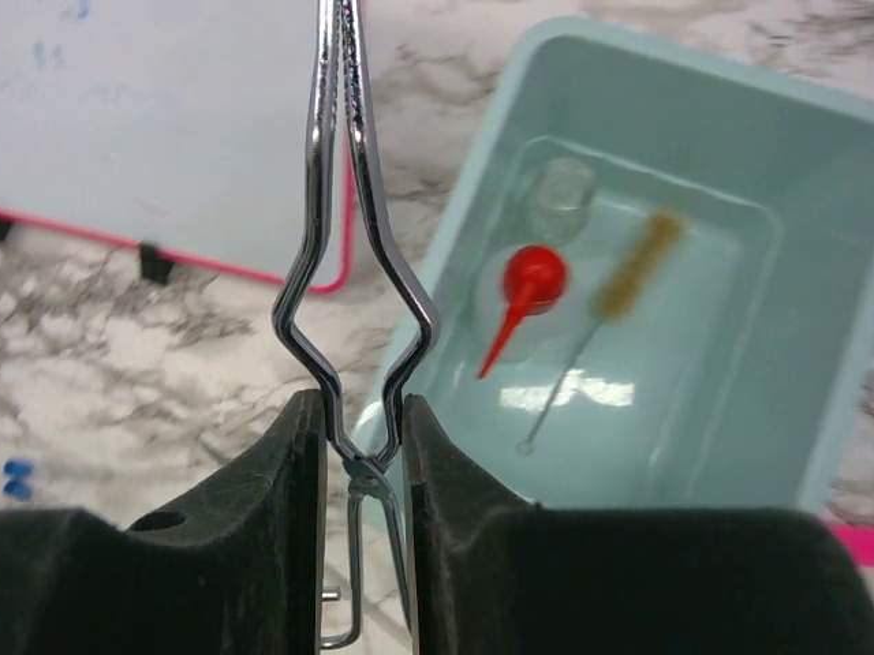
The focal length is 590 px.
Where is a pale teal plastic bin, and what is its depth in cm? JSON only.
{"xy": [703, 412], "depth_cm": 39.8}
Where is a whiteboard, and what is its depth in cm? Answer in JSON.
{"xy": [92, 116], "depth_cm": 39.6}
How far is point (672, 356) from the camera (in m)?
0.419
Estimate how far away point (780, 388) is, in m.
0.322
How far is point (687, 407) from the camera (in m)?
0.410
